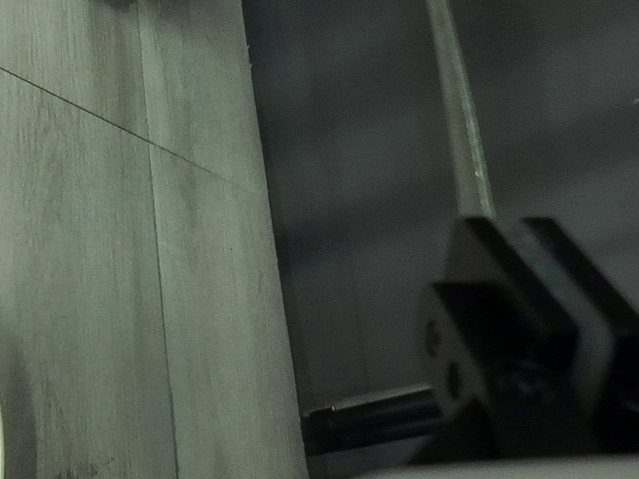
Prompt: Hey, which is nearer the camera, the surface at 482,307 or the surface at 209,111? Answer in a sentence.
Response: The surface at 482,307 is closer to the camera.

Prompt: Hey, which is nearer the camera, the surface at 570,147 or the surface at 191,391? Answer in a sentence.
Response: The surface at 191,391 is closer to the camera.

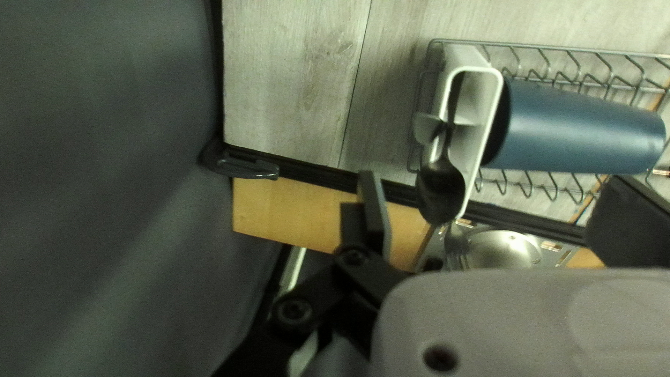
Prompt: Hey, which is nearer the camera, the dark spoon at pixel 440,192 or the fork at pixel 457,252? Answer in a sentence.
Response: The dark spoon is closer to the camera.

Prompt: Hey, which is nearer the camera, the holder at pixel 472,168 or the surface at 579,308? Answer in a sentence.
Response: The surface at 579,308 is closer to the camera.

